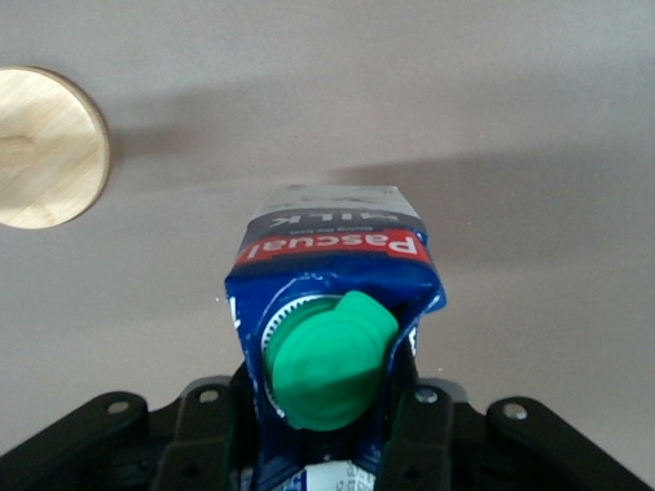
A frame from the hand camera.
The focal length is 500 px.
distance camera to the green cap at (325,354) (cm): 12.0
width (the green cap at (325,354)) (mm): 29
